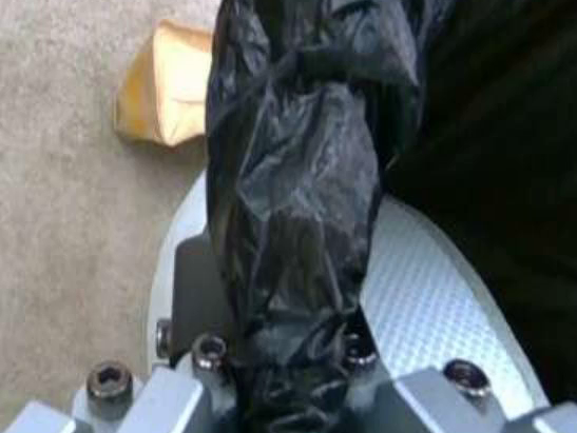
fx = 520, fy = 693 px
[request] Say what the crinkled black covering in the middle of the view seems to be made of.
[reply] It seems to be made of thin, shiny plastic.
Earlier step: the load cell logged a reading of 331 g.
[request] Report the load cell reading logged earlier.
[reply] 331 g
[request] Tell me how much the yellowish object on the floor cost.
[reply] Can't tell from the photo.
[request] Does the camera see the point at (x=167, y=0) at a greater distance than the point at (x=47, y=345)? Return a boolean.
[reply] True
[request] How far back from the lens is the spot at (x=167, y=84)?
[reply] 45.8 cm
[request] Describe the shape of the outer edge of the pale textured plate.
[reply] Its outer edge is curved and rounded.
